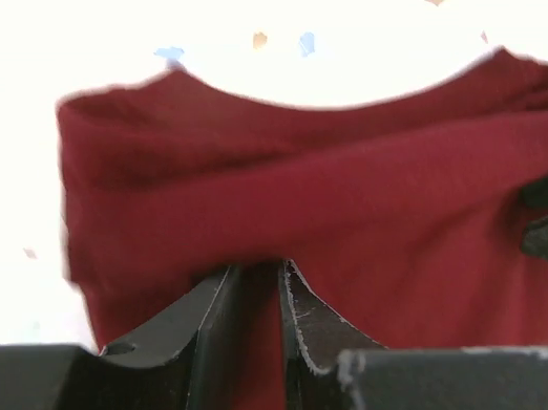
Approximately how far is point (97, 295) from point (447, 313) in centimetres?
14.2

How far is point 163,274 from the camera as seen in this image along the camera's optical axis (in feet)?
0.45

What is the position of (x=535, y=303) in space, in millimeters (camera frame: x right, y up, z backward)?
(125, -47, -192)

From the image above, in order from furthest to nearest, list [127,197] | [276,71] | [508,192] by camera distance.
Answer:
1. [508,192]
2. [276,71]
3. [127,197]

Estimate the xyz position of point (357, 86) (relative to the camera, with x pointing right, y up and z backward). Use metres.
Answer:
(0.037, 0.052, -0.178)

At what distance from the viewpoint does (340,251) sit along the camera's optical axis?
0.17 metres

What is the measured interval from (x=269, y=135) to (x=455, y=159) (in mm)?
74

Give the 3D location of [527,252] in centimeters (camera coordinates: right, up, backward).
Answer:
(11.1, -2.1, -17.6)

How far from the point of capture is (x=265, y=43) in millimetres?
163

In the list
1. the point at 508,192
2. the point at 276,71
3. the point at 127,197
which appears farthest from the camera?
the point at 508,192

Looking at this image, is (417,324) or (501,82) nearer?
(417,324)

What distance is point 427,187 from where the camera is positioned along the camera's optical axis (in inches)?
6.10

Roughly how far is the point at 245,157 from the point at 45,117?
70 millimetres

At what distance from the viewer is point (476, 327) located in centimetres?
18.0

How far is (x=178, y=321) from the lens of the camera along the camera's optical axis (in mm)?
88

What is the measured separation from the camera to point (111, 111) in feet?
0.46

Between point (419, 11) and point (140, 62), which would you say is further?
point (419, 11)

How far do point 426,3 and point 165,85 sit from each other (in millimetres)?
126

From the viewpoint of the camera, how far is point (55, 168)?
14.3cm

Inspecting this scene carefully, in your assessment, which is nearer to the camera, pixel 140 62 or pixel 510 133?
pixel 140 62

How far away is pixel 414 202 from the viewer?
15.5 centimetres

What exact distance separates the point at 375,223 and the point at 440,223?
1.28 inches

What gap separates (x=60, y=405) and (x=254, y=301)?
0.13 meters
